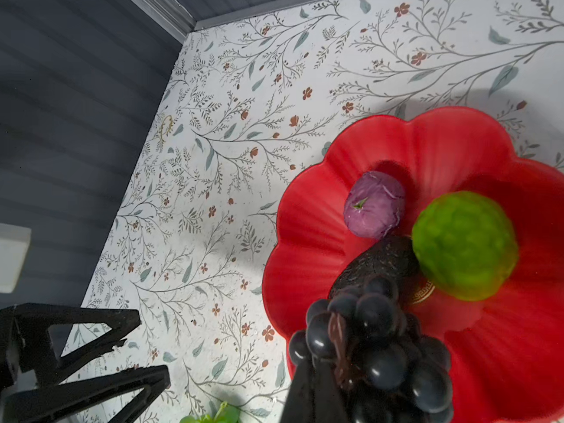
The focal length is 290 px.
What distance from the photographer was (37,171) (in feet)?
1.914

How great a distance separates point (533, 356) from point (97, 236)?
742mm

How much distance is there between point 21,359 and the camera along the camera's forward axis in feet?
0.784

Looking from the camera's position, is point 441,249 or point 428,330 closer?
point 441,249

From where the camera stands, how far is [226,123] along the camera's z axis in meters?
0.493

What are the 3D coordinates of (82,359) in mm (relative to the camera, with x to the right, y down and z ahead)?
(-161, 114, 260)

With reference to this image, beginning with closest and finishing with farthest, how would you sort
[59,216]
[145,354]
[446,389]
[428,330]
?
[446,389]
[428,330]
[145,354]
[59,216]

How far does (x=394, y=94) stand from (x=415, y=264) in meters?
0.189

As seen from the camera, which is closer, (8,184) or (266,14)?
(266,14)

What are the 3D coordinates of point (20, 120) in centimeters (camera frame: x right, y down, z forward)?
(-44.0, -14.5, 55.5)

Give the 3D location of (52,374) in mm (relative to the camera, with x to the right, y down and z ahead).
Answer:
(-177, 120, 251)

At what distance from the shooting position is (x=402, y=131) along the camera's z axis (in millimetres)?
251

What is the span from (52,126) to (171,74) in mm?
233

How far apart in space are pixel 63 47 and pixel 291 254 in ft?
1.913

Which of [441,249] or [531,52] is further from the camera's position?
[531,52]

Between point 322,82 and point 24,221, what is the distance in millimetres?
579

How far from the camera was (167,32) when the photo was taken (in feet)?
2.292

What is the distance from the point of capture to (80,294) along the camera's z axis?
2.193ft

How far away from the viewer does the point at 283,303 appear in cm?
28.6

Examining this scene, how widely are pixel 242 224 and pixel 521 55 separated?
1.151 feet

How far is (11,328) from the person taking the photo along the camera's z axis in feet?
0.710

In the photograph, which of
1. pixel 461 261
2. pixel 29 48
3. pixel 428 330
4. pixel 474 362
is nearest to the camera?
pixel 461 261

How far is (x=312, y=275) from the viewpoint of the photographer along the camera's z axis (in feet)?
0.978
